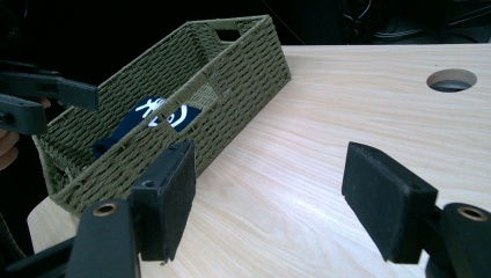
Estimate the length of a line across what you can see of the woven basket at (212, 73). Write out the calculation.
True span ≈ 37.4 cm
Edges: (53, 200), (276, 36)
Span in the image = sqrt((276 - 53)^2 + (200 - 36)^2) = 277 px
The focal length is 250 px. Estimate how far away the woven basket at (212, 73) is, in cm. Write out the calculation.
Distance = focal length * true span / span in the image = 250 * 37.4 / 277 = 33.8 cm
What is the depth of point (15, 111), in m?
0.181
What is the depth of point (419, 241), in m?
0.068
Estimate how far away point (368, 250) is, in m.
0.224
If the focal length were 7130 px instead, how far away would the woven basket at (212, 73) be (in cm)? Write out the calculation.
Distance = focal length * true span / span in the image = 7130 * 37.4 / 277 = 962.7 cm
